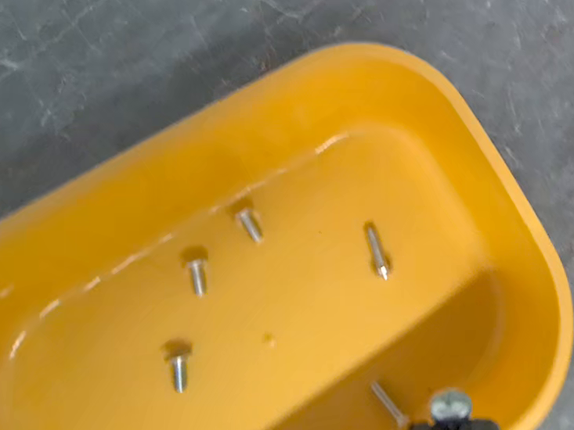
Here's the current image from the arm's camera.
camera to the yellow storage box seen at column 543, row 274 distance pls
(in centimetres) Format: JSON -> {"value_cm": 20}
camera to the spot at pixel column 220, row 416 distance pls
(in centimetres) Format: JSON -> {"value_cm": 27}
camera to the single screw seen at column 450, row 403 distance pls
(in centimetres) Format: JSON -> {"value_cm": 9}
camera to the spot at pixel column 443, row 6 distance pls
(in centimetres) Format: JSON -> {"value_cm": 28}
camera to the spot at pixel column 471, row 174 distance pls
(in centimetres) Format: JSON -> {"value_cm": 23}
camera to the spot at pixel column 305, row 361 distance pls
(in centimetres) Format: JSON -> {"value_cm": 26}
